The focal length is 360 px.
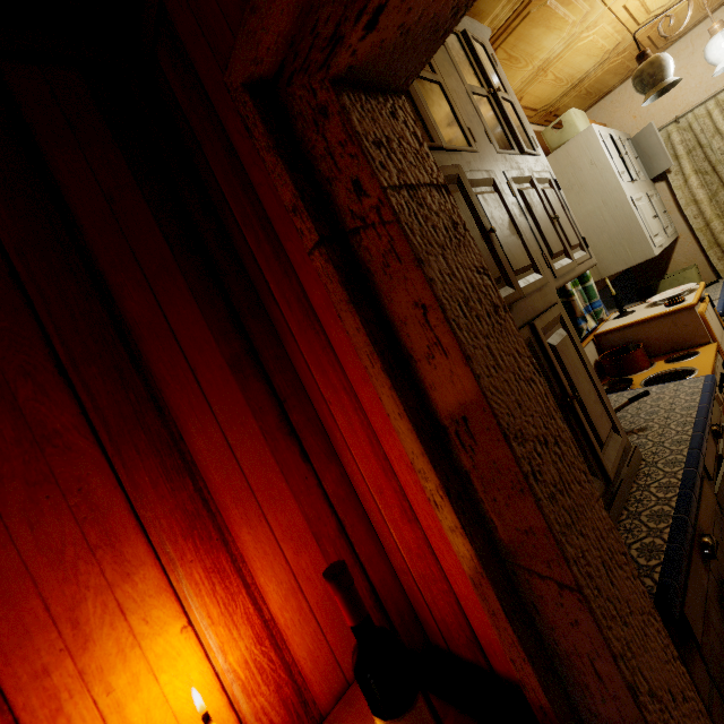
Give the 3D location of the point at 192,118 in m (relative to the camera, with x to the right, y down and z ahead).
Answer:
(-0.53, -0.76, 1.13)

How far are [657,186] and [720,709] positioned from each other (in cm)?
427

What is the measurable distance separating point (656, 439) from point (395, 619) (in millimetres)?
1248

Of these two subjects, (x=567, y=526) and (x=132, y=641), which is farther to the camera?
(x=132, y=641)

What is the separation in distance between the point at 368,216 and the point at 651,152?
4181 millimetres

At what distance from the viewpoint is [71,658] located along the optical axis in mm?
738

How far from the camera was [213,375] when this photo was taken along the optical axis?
41.8 inches

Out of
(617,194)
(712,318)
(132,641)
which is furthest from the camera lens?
(617,194)

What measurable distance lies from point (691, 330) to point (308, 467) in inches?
101

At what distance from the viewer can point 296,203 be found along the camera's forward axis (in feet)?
2.47

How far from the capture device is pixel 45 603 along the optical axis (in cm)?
74

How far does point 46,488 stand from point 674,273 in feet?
16.2

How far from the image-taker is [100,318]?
936 mm

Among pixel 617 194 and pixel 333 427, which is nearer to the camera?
pixel 333 427

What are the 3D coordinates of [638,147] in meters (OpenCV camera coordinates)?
(2.67, -2.07, 3.50)

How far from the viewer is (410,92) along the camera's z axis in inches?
45.6

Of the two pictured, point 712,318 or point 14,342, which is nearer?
point 14,342

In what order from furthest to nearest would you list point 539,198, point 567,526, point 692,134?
point 692,134, point 539,198, point 567,526

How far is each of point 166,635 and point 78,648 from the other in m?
0.17

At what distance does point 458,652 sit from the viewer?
113 cm

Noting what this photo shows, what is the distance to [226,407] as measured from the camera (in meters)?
1.06

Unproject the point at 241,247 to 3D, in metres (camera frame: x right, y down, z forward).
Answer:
(-0.40, -0.38, 1.19)

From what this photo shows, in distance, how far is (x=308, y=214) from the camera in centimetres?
74
